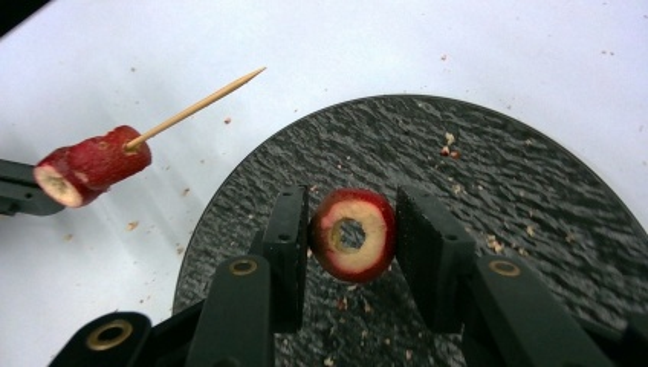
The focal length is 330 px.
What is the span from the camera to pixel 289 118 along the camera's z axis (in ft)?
0.702

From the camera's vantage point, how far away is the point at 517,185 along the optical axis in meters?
0.153

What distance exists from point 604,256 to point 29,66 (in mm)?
438

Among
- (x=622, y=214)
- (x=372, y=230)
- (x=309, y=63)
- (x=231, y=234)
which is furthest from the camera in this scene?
(x=309, y=63)

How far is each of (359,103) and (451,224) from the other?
0.116m

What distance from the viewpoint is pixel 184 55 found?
0.257 metres

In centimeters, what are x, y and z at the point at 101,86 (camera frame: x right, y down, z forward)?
(-18.0, -7.9, 26.8)

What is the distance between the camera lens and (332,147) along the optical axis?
180 millimetres

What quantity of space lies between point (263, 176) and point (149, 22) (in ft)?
0.671

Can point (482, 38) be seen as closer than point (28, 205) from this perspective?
No

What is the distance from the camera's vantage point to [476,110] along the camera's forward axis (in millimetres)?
163

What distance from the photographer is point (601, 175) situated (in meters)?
0.161

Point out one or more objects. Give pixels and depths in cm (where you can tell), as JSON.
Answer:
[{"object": "black plate", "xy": [535, 176], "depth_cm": 15.1}, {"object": "skewer", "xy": [194, 107]}]

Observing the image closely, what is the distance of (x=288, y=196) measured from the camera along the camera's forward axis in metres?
0.094

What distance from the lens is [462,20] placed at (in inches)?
8.23

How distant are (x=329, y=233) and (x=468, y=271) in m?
0.040

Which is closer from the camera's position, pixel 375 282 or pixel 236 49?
pixel 375 282

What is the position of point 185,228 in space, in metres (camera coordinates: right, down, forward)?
(-0.085, 0.028, 0.204)
